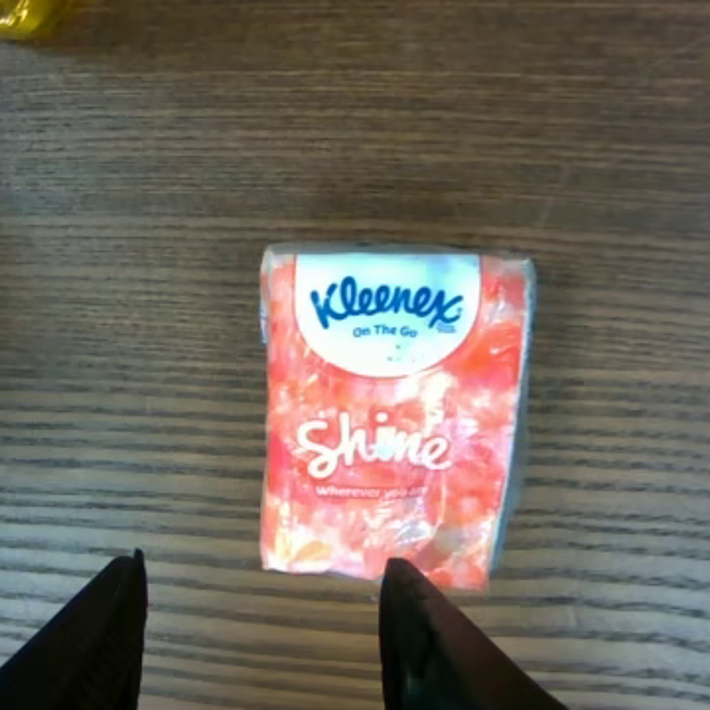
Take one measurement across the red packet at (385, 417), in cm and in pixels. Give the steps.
Actual span ≈ 7.4 cm
Opposite edges: (372, 577), (401, 247)
Span in pixels = √((401 - 372)² + (577 - 247)²) = 331 px
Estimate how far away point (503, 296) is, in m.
0.126
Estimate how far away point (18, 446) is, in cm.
18.0
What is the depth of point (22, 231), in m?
0.165
